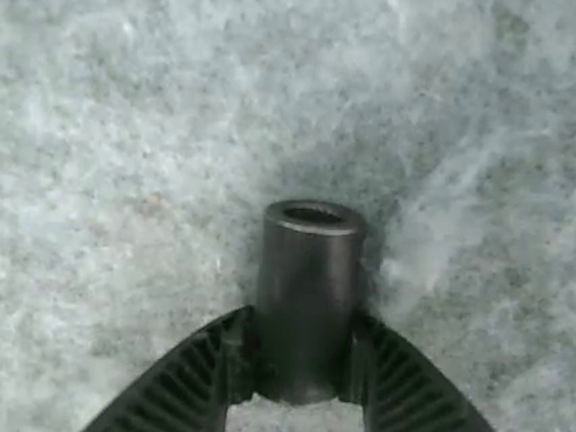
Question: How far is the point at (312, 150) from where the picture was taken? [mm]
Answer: 116 millimeters

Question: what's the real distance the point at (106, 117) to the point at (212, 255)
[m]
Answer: 0.032 meters

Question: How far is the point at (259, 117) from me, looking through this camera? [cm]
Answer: 11.5 centimeters

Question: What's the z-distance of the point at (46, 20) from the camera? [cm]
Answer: 11.4 centimeters

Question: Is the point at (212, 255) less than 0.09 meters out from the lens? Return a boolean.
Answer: false

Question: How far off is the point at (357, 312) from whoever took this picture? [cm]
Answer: 11.8 centimeters

